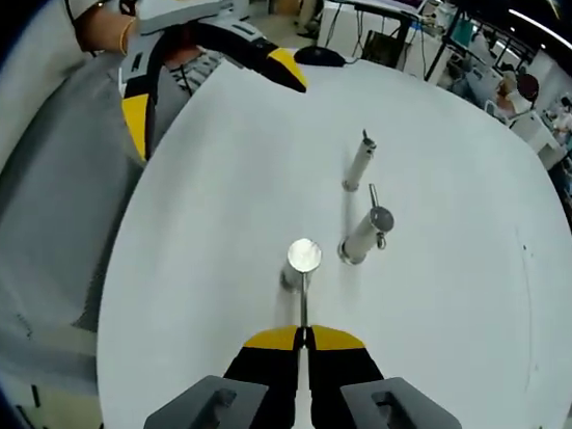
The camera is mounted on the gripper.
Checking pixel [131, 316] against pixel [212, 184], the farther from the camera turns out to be pixel [212, 184].
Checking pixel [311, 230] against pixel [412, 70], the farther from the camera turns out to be pixel [412, 70].
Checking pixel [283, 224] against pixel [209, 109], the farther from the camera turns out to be pixel [209, 109].
